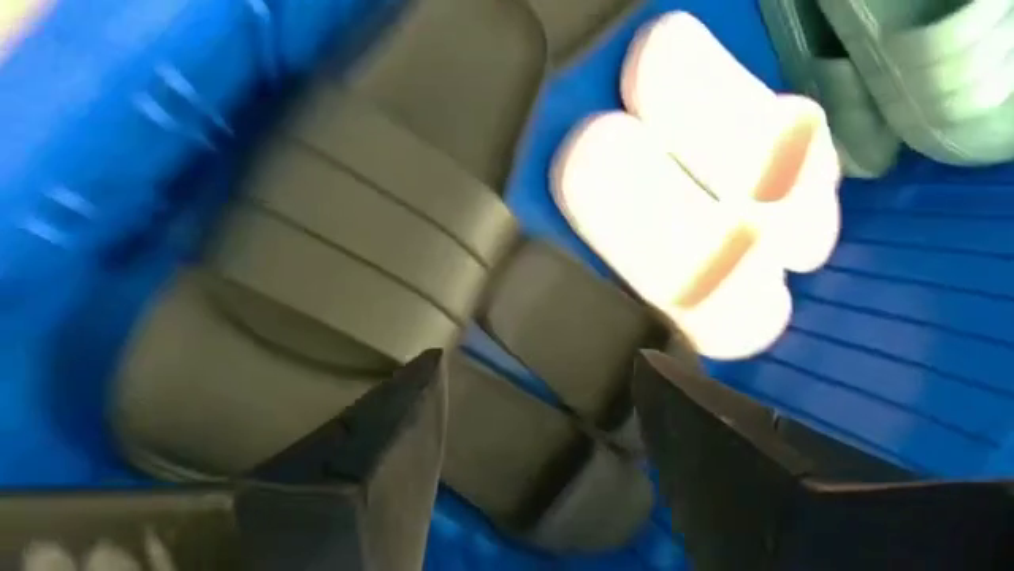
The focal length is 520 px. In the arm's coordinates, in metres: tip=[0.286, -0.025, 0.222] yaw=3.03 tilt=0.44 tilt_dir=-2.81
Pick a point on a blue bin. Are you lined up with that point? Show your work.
Blue bin: at (881, 370)
Where the gripper would land: (428, 286)
Gap right in the image ≈ 0.322 m
Gap up in the image ≈ -0.084 m
Image right, in the arm's axes = (cos(yaw), sin(yaw)) = (cos(3.03), sin(3.03)) = (-0.994, 0.111)
Image up, in the arm's axes = (-sin(yaw), cos(yaw)) = (-0.111, -0.994)
Move = gap right × image right + gap up × image up = 0.322 × (-0.994, 0.111) + (-0.084) × (-0.111, -0.994) = (-0.311, 0.119) m
Target = tip + move = (0.286, -0.025) + (-0.311, 0.119) = (-0.025, 0.094) m
Distance to move = √((-0.311)² + 0.119²) = 0.333 m
Lined up (within 0.02 m)? 0.333 ≥ 0.02, so no
